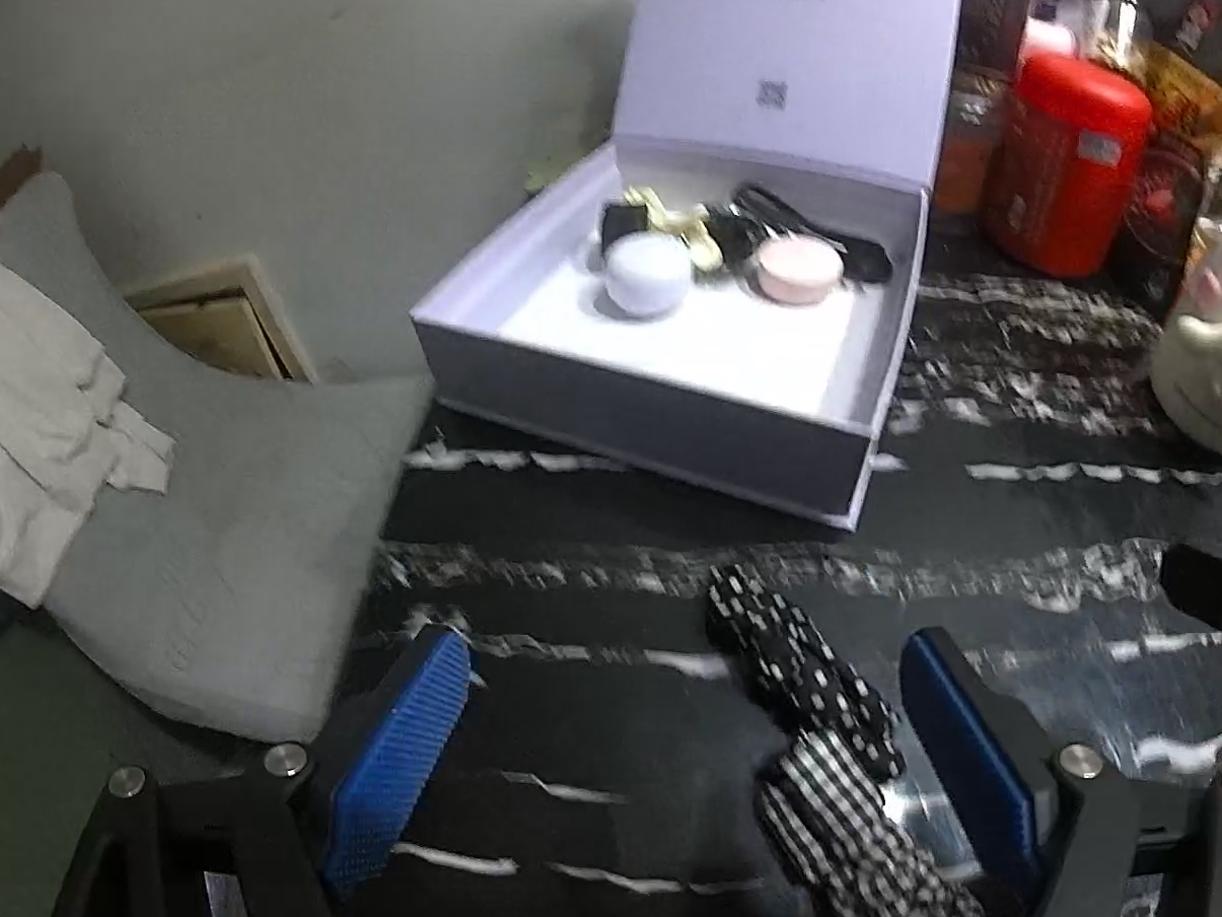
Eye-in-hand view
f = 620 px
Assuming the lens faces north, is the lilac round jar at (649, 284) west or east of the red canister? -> west
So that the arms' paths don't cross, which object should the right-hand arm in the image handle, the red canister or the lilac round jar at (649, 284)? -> the red canister
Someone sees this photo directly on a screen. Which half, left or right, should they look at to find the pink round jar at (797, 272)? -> right
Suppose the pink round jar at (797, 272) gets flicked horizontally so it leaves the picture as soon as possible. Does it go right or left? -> right
